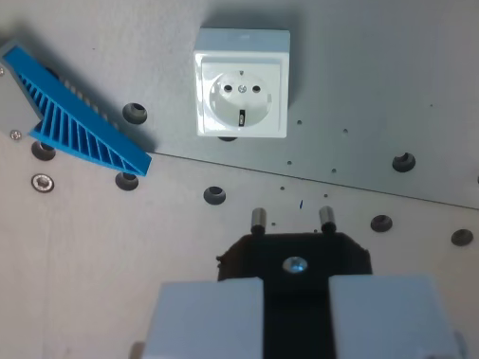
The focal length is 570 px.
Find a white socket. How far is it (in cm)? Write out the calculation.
Position in the image: (240, 62)
Edges: (239, 137), (242, 30)
Size in the image = sqrt((242 - 239)^2 + (137 - 30)^2) = 107 px
Physical size: about 7.0 cm
Distance = focal length * physical size / size in the image = 570 * 7.0 / 107 = 37.3 cm
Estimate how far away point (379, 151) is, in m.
0.435
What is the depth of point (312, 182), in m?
0.450
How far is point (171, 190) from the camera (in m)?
0.455
